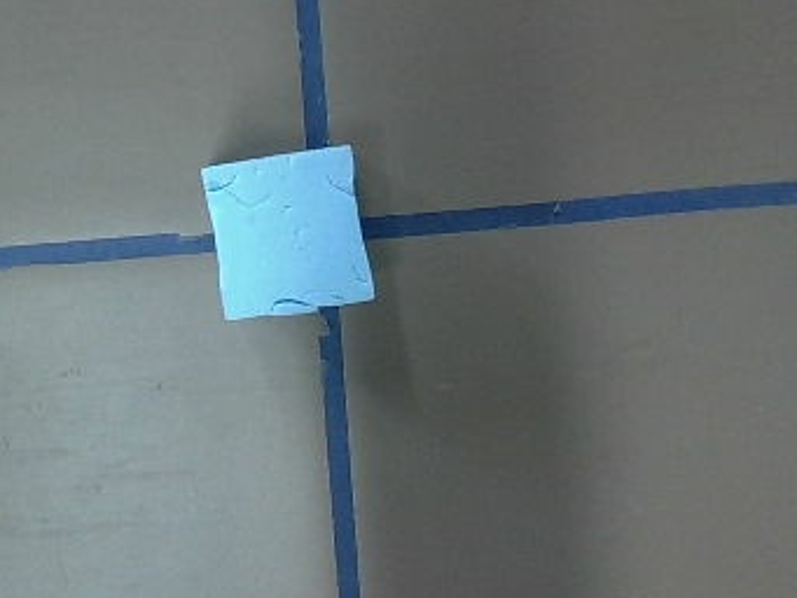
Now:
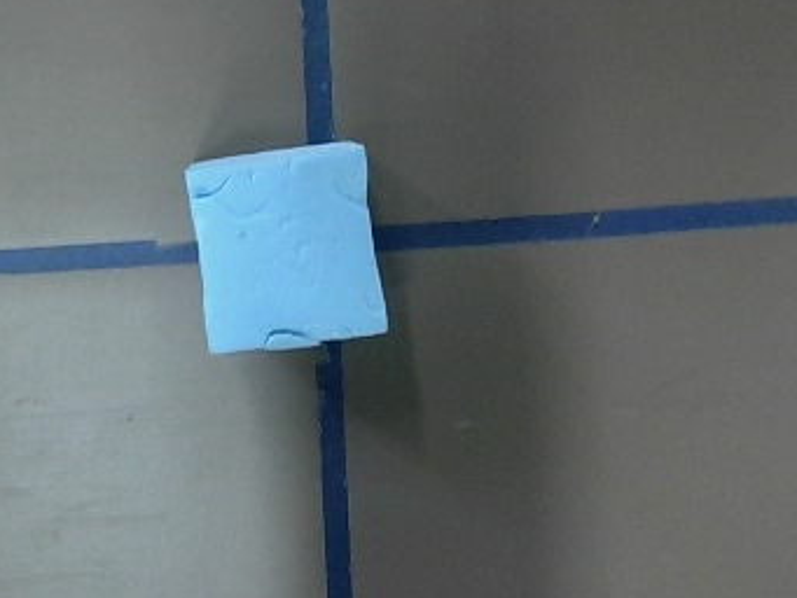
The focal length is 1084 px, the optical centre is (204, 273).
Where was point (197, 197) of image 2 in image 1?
[211, 190]
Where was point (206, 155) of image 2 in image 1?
[220, 160]
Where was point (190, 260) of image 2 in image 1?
[208, 249]
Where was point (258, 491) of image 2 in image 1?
[271, 448]
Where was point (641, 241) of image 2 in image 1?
[597, 224]
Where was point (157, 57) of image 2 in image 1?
[177, 75]
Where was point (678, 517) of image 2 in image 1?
[638, 464]
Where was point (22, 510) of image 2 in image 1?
[67, 468]
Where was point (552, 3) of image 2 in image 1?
[513, 21]
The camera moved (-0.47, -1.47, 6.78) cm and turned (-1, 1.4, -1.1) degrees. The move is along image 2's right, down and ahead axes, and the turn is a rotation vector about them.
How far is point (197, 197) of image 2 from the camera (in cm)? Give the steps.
Match in image 1: (211, 190)
Lens distortion: small
Without the rotation = (211, 190) rotated by (1, -1.4, 1.1) degrees = (186, 171)
Disparity in y = 171 − 197 = -26 px
Pixels from centre = 171 − 273 = -102 px
Depth = (focal length × move down − pixels from centre × move ahead) / disparity = (1084 × (-1.47) − (-102) × 6.78) / (-26) = (-1593.48 − (-691.56)) / (-26) = -901.92 / (-26) = 34.7 cm
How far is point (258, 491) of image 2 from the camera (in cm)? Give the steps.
Match in image 1: (271, 448)
Lens distortion: small
Without the rotation = (271, 448) rotated by (1, -1.4, 1.1) degrees = (241, 429)
Disparity in y = 429 − 491 = -62 px
Pixels from centre = 429 − 273 = 156 px
Depth = (focal length × move down − pixels from centre × move ahead) / disparity = (1084 × (-1.47) − 156 × 6.78) / (-62) = (-1593.48 − 1057.68) / (-62) = -2651.16 / (-62) = 42.8 cm
